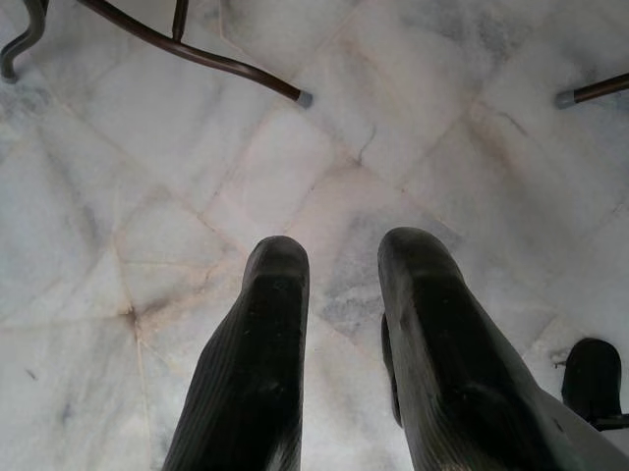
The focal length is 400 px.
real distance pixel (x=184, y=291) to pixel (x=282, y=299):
68.6 centimeters
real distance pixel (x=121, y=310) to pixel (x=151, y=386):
14.6 centimeters
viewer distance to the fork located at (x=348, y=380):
No fork visible
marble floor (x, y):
(x=119, y=147)
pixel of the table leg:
(x=245, y=74)
